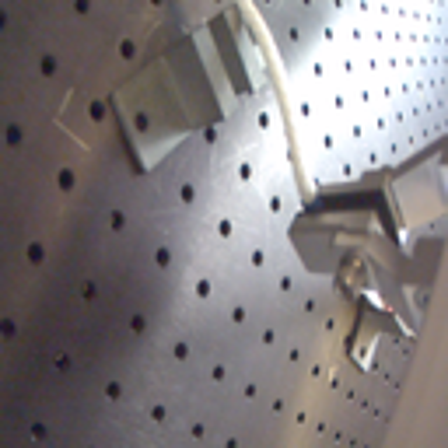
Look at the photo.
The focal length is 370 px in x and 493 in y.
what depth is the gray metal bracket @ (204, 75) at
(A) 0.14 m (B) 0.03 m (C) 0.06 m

(A) 0.14 m

